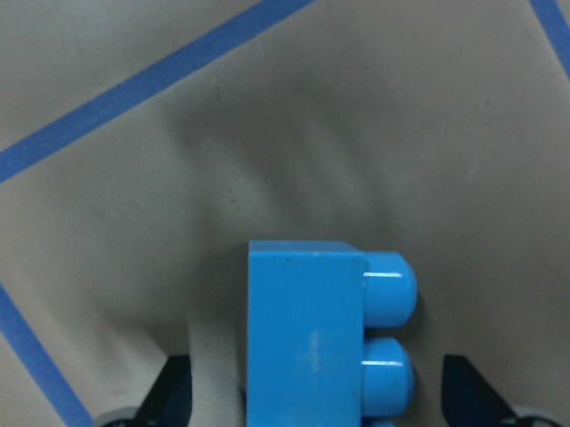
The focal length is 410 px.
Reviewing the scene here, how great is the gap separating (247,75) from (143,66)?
38mm

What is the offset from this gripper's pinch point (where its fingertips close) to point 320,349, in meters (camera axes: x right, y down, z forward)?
(-0.002, -0.015, -0.028)

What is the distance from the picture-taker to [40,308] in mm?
154

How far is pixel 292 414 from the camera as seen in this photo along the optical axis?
0.132 m

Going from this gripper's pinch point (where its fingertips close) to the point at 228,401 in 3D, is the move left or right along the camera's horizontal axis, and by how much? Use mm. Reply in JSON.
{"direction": "left", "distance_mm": 36}

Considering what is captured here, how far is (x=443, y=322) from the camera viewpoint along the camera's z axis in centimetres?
16.8

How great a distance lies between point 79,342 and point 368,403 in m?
0.108

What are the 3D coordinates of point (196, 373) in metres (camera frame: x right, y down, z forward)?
(-0.035, 0.061, 0.160)

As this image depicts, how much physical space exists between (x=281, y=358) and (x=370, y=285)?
37 mm

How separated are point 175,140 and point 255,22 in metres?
0.053

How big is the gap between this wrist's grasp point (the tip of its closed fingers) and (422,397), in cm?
4.7

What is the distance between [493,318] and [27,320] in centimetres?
18.3

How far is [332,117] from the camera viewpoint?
159 mm

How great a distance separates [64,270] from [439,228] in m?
0.145

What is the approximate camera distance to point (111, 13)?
150 millimetres

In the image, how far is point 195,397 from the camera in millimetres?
161

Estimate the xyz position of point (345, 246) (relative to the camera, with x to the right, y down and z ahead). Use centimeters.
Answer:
(2.1, 1.1, 14.9)

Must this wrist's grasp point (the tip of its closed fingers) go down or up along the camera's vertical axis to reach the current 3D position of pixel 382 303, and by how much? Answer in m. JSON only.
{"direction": "up", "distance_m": 0.028}

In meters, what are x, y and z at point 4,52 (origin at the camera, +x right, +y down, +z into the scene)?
(-0.102, -0.059, 0.148)

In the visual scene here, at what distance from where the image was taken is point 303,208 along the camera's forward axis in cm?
16.0

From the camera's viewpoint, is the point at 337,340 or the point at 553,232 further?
the point at 553,232

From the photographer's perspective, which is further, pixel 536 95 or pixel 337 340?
pixel 536 95

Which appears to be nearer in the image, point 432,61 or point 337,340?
point 337,340

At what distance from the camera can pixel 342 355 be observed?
133 millimetres

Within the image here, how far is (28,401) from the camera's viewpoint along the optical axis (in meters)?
0.155
